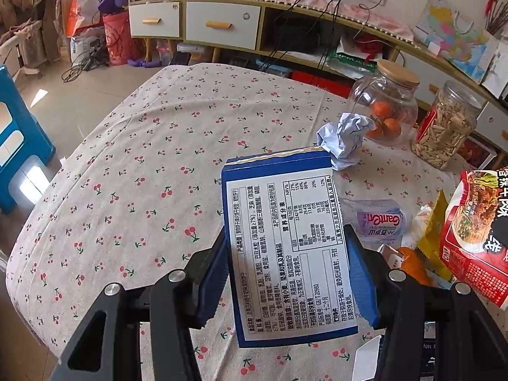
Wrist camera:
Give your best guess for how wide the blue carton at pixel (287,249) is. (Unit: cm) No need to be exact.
6 centimeters
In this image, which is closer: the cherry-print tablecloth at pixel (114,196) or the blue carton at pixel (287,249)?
the blue carton
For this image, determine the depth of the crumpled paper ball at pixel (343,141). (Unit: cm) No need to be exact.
30 centimeters
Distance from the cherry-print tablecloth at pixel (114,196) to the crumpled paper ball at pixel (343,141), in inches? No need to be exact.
12 inches
